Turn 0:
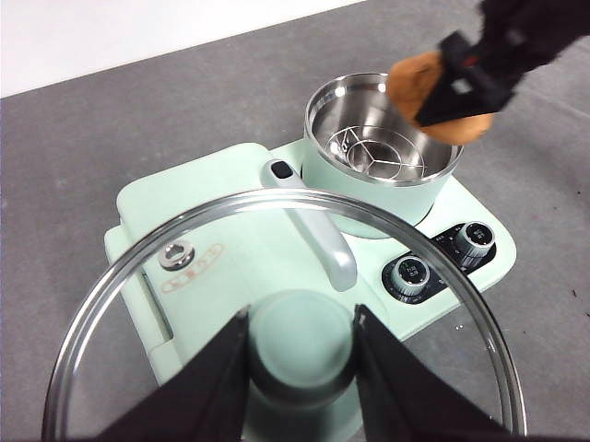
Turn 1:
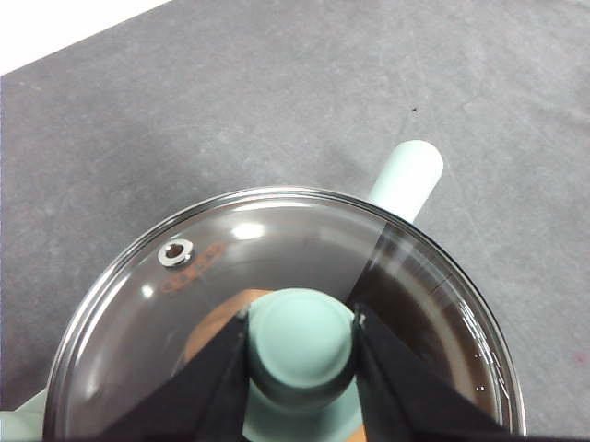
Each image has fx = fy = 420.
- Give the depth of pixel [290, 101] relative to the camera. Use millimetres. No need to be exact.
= 413
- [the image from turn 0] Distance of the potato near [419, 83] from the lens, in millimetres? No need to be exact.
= 350
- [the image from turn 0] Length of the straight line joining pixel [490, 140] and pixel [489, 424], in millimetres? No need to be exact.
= 618
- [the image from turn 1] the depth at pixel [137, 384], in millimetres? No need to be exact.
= 162
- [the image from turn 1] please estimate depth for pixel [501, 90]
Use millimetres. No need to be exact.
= 440
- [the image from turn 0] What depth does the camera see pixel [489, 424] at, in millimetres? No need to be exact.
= 68
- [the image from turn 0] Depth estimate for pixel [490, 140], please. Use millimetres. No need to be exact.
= 614
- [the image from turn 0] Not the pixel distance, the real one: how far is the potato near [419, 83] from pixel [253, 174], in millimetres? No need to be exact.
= 182
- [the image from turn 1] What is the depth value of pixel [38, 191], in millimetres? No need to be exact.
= 346
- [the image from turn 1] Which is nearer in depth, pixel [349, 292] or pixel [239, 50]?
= pixel [349, 292]
